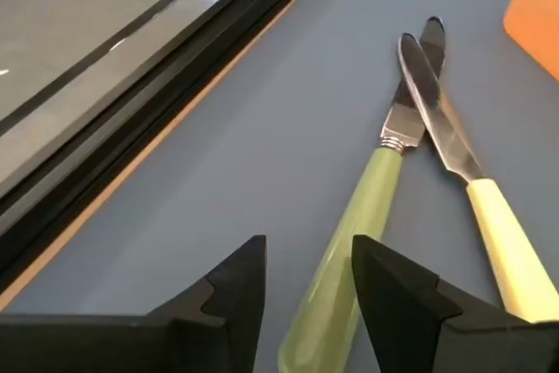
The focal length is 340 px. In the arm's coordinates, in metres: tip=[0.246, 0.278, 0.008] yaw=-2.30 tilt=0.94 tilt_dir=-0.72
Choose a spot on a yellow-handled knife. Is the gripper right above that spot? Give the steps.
Yellow-handled knife: pixel (481, 211)
Going straight down, the gripper lands at: (305, 272)
Error right in the image ≈ 0.068 m
Error up in the image ≈ 0.019 m
Image right, in the arm's axes = (cos(yaw), sin(yaw)) = (cos(-2.30), sin(-2.30)) = (-0.666, -0.746)
Image up, in the arm's axes = (-sin(yaw), cos(yaw)) = (0.746, -0.666)
Move = error right * image right + error up * image up = 0.068 * (-0.666, -0.746) + 0.019 * (0.746, -0.666) = (-0.031, -0.063) m
Target = tip + move = (0.246, 0.278) + (-0.031, -0.063) = (0.215, 0.215) m
Length of the move = sqrt((-0.031)^2 + (-0.063)^2) = 0.070 m
Lined up (within 0.02 m)? 0.070 >= 0.02, so no
